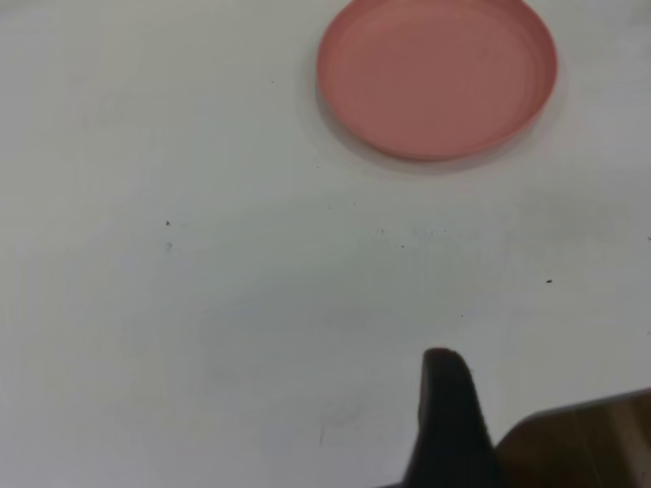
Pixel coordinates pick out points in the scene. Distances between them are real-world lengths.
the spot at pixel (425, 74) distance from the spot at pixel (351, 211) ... 6.0 in
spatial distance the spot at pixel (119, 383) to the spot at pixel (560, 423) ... 11.9 in
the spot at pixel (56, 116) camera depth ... 22.0 in
